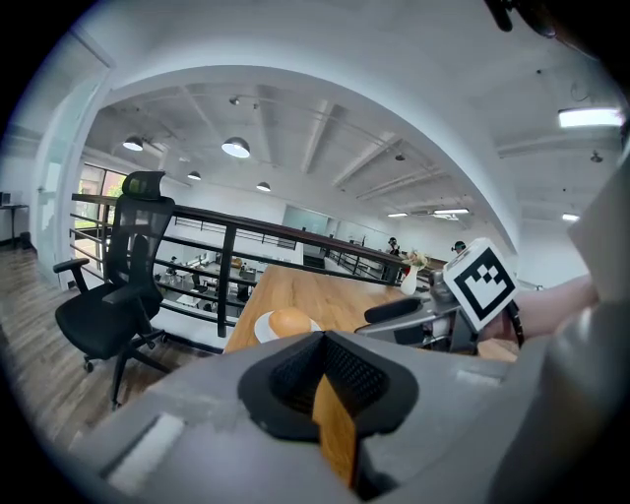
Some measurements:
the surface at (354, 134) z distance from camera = 302 cm.
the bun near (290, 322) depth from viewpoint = 27 cm.
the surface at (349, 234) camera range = 619 cm.
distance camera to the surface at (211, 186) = 520 cm.
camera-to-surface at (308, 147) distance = 409 cm.
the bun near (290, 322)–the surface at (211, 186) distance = 725 cm.
